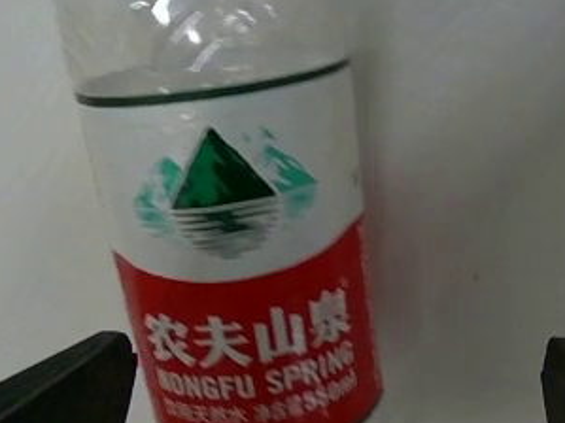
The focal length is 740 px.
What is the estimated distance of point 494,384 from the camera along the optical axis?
227mm

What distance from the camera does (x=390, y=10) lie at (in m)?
0.19

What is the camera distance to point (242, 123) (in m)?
0.15

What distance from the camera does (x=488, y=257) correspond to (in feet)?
0.70

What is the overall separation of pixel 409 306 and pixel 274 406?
2.70 inches

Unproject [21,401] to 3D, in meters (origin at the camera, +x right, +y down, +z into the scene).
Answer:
(-0.036, 0.026, 0.104)

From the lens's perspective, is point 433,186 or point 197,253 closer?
point 197,253

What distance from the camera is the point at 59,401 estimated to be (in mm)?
116

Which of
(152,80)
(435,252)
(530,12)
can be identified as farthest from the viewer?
(435,252)

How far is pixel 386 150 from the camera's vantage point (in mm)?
207

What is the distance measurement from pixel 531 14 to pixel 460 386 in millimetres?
114

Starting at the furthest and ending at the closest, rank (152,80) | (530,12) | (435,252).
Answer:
(435,252)
(530,12)
(152,80)

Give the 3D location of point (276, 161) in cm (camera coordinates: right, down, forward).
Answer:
(-0.1, -1.0, 15.2)

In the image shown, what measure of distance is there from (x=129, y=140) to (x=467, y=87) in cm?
9.3

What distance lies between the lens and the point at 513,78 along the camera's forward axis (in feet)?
0.64

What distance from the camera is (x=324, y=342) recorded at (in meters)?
0.17

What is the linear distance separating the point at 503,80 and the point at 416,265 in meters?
0.06

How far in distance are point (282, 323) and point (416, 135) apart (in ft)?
0.24

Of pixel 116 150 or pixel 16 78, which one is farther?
pixel 16 78

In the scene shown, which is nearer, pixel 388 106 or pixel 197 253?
pixel 197 253

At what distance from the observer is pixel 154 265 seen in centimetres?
16.2

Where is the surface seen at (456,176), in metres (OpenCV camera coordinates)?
(0.049, -0.010, 0.206)
